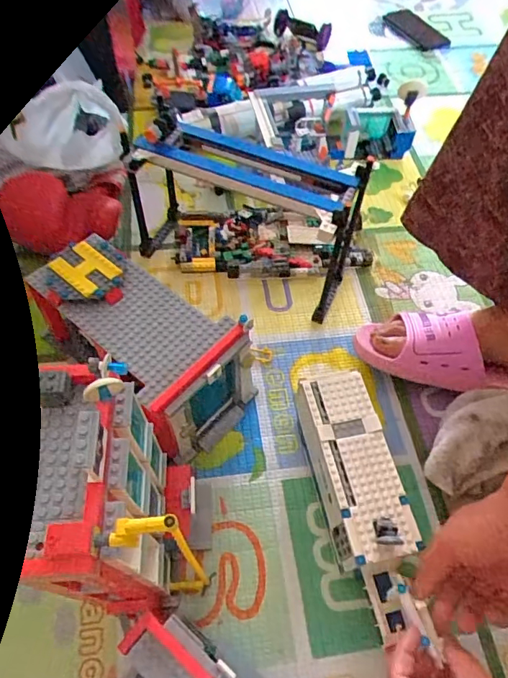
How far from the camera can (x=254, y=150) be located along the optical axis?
57.1 cm

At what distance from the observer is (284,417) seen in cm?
56.5

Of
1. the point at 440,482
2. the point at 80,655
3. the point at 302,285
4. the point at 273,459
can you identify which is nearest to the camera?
the point at 80,655

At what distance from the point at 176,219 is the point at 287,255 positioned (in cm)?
18.2

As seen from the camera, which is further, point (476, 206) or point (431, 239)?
point (431, 239)

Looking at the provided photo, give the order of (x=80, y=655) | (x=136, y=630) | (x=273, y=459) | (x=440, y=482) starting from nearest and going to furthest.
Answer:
(x=136, y=630) < (x=80, y=655) < (x=440, y=482) < (x=273, y=459)

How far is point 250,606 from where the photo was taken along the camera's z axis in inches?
18.04

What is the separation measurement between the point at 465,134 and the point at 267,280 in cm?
30.1

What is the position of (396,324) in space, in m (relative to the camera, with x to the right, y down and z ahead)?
(0.175, -0.017, 0.593)

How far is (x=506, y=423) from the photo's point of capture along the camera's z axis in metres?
0.501

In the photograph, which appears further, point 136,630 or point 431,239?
point 431,239

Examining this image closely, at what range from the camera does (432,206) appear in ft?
1.761

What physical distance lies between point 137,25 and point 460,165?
768 millimetres

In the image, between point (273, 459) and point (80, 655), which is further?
point (273, 459)

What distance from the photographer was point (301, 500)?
0.515m

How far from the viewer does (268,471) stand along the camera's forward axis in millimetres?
530

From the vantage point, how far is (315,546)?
48.8 centimetres

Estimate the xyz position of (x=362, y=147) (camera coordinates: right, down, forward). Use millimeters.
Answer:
(194, -342, 866)

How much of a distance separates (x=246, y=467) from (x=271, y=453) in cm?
3.2

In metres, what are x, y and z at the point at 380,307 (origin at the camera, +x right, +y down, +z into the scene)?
(0.175, -0.043, 0.669)

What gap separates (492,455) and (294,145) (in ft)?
1.904

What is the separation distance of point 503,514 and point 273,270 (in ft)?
1.381

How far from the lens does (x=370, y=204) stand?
76.3cm
